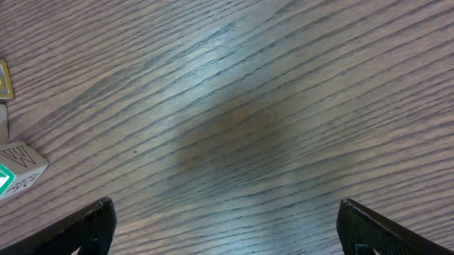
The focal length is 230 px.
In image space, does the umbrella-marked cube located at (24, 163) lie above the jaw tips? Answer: yes
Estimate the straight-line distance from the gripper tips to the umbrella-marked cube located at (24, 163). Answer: 17.7 cm
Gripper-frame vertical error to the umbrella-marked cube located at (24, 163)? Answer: 2.9 cm down
